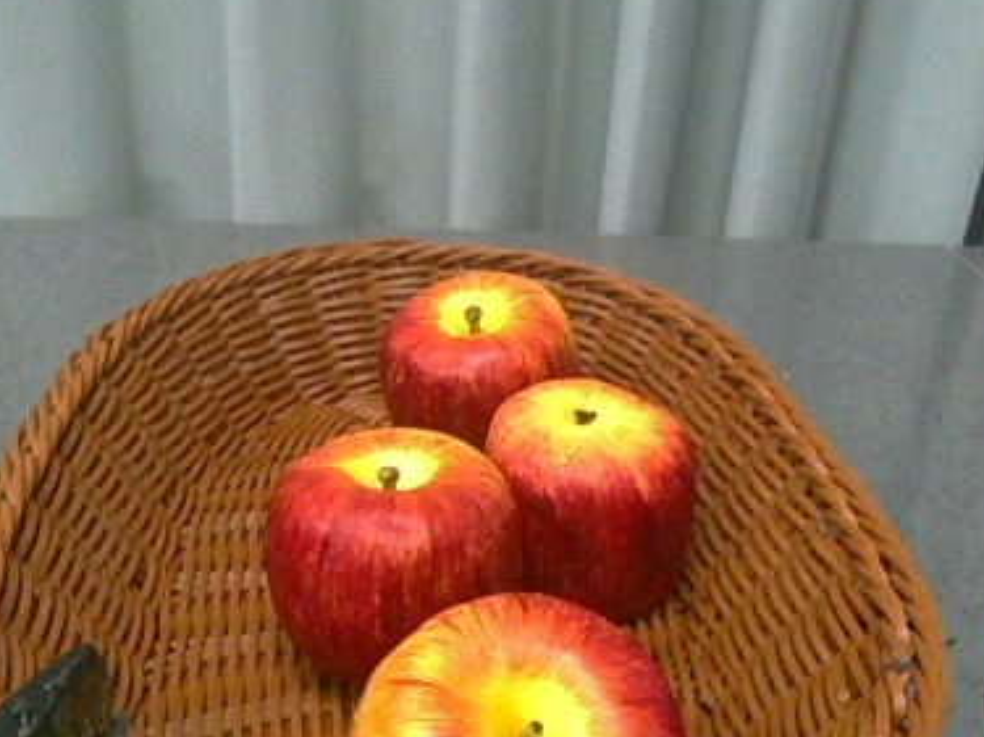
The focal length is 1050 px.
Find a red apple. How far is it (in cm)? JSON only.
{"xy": [394, 523], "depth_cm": 26.0}
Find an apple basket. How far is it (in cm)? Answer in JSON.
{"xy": [108, 536], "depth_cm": 32.0}
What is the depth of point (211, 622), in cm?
31.6
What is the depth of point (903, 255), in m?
0.666
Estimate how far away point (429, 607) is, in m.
0.257
